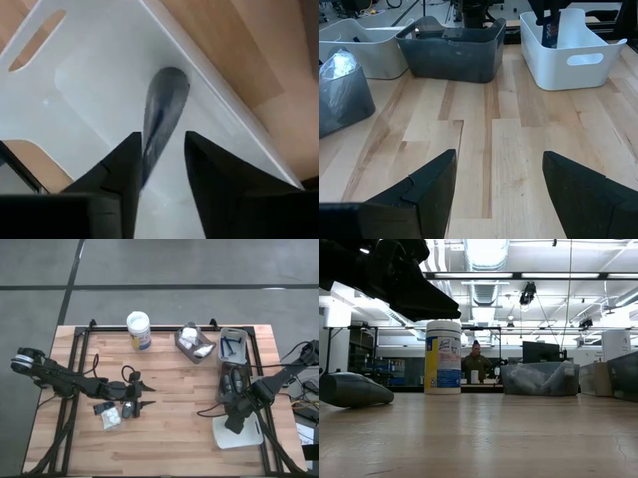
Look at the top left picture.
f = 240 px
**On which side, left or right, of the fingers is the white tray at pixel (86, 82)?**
Left

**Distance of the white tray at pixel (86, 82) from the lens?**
0.218 m

